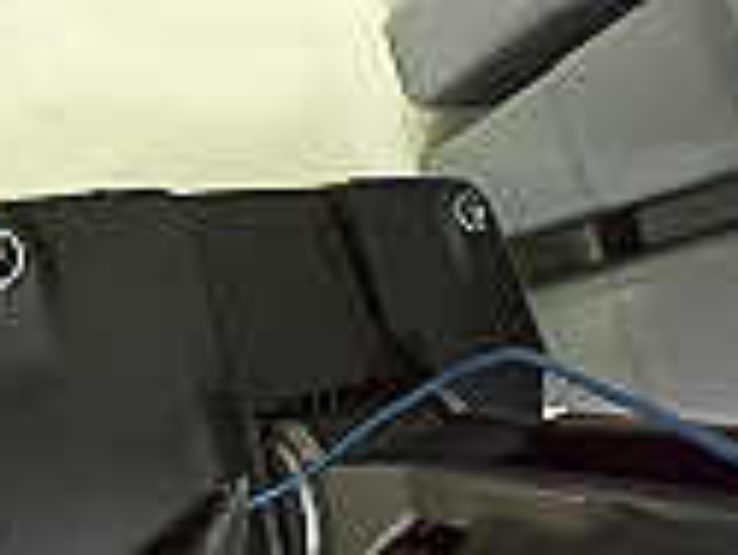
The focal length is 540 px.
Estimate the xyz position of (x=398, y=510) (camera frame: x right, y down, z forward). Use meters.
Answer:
(0.018, 0.146, 0.338)

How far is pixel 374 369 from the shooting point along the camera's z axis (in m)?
0.584

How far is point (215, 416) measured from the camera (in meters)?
0.451

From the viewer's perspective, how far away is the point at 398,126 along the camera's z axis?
3.524ft

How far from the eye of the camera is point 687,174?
26.53 inches

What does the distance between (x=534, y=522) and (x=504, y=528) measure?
0.015 metres

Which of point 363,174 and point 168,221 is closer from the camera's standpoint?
point 168,221

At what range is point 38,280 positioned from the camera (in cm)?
42.1

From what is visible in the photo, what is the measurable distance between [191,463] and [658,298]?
0.609 m

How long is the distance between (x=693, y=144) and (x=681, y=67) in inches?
3.51

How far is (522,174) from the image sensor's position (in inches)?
32.47

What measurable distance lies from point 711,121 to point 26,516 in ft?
2.559

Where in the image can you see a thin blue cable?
[676, 416]

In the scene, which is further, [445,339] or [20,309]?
[445,339]

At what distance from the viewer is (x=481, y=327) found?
65.9 cm

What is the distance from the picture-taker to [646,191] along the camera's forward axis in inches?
27.69

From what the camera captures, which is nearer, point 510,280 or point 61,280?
point 61,280

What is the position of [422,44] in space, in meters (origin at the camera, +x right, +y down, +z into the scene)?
(0.099, -0.446, 1.036)
